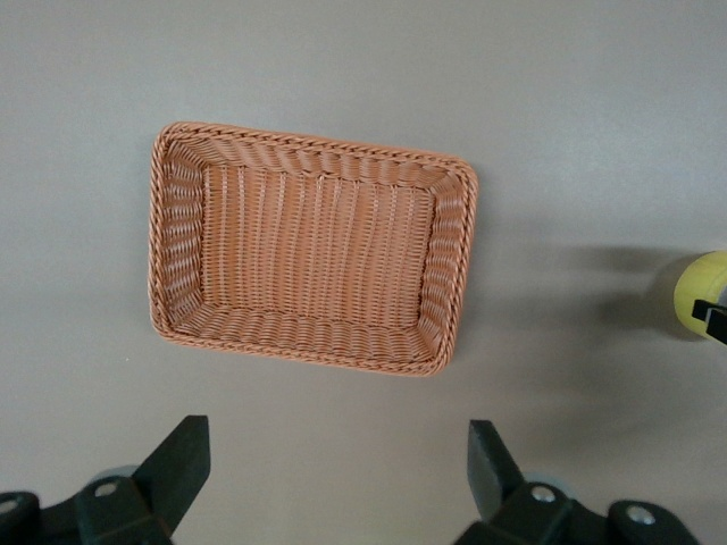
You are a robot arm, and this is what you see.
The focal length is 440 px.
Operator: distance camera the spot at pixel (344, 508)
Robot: It's about 23.8 inches away.
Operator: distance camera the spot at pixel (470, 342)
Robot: It's about 21.9 inches away.
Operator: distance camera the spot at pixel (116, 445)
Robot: It's about 23.5 inches away.
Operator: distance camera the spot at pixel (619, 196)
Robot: It's about 20.4 inches away.
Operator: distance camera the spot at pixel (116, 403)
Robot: It's about 23.0 inches away.
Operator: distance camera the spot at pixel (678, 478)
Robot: It's about 23.0 inches away.
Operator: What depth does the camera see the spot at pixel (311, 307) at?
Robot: Approximately 21.6 inches.
